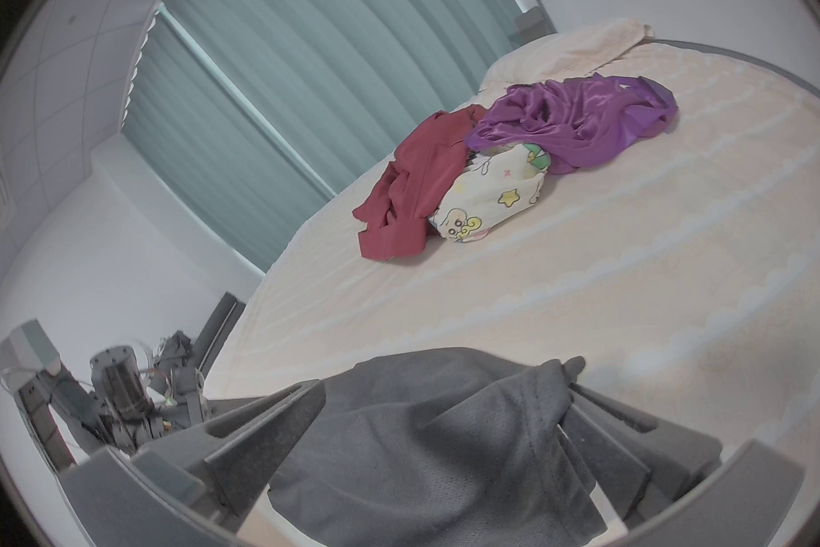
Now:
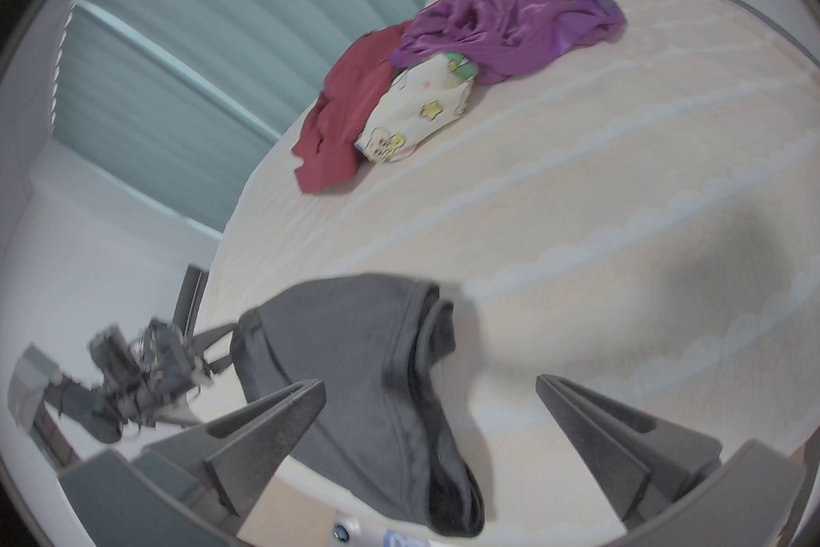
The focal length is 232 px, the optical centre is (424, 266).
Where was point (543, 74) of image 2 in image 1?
[612, 167]
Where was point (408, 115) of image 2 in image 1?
[487, 200]
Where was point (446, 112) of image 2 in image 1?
[522, 200]
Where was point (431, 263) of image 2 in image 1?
[510, 354]
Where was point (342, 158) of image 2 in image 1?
[415, 233]
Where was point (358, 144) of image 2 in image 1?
[432, 220]
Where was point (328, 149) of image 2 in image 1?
[402, 222]
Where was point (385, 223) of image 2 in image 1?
[457, 304]
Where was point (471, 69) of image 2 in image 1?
[546, 160]
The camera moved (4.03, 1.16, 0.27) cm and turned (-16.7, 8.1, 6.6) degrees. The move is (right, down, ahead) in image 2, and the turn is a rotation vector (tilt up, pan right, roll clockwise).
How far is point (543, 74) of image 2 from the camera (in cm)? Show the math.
Match in image 1: (612, 167)
Lens distortion: too large to triangulate
Estimated depth ≈ 18.4 cm
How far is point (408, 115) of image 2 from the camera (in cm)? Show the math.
Match in image 1: (487, 200)
Lens distortion: too large to triangulate
Estimated depth ≈ 21.5 cm
